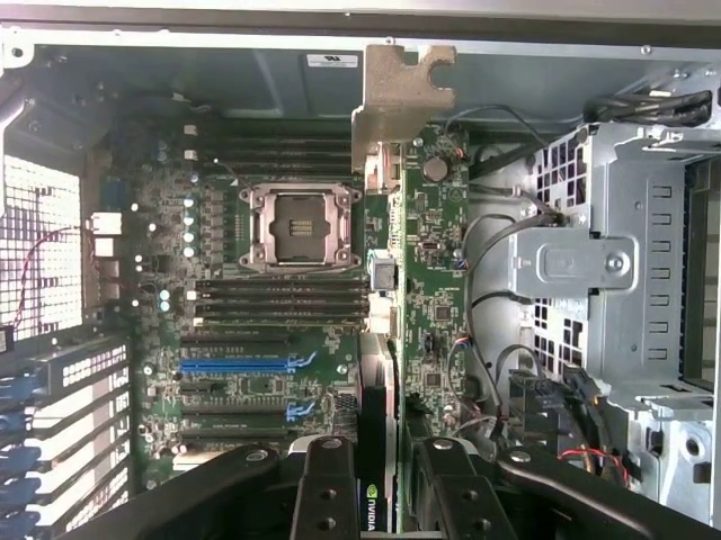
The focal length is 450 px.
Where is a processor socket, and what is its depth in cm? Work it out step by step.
Location: (299, 219)
Endpoints: (250, 228), (350, 228)
Span in pixels = 350 - 250 = 100 px
Actual span ≈ 8.4 cm
Depth = focal length × actual span / span in pixels = 450 × 8.4 / 100 = 37.8 cm
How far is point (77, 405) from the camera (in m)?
0.297
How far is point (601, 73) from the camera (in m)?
0.272
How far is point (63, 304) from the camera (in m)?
0.311
